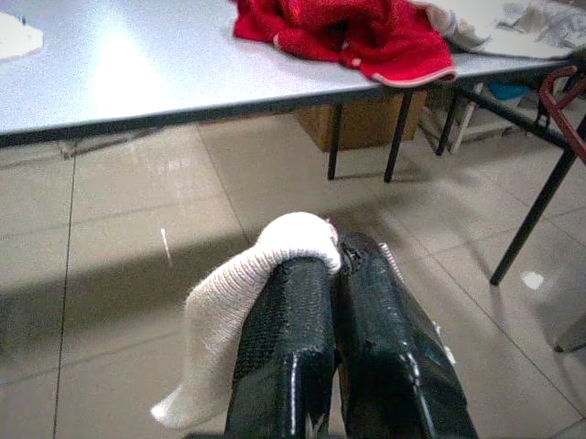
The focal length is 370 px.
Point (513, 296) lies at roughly 109.7 centimetres from the camera.
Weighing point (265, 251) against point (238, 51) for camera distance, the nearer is point (265, 251).
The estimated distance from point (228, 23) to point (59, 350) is 85.2 centimetres.
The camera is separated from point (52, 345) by 91.9 centimetres.
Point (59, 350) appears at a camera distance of 91.2 centimetres.
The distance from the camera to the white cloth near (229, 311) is 7.8 centimetres.
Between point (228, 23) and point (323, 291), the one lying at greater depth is point (228, 23).
